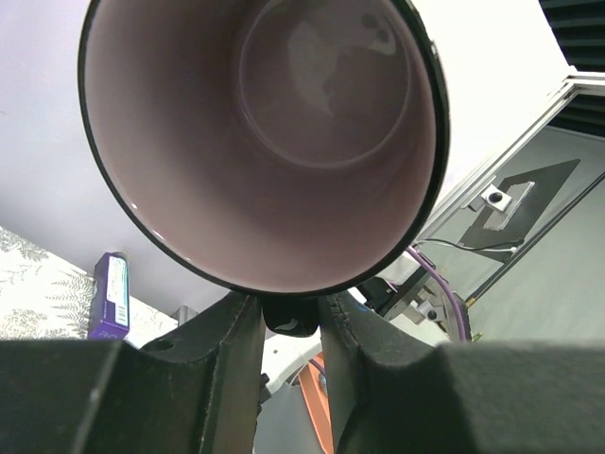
the spot at pixel (x=391, y=76) camera depth: 12.6 centimeters
Distance (the spot at pixel (x=311, y=215), the spot at pixel (x=327, y=149)): 3.3 centimeters
line length the spot at pixel (x=178, y=139) to the spot at pixel (x=502, y=397): 11.5 centimeters
the spot at pixel (x=327, y=149) distance from viewpoint: 14.7 centimeters
depth at the spot at pixel (x=374, y=74): 12.9 centimeters
the spot at pixel (x=502, y=397) depth from viewpoint: 3.1 centimeters
distance between the spot at pixel (x=391, y=76) and the spot at pixel (x=374, y=74): 0.6 centimeters
greater camera distance (the spot at pixel (x=211, y=346), the spot at pixel (x=178, y=139)): the spot at pixel (x=178, y=139)
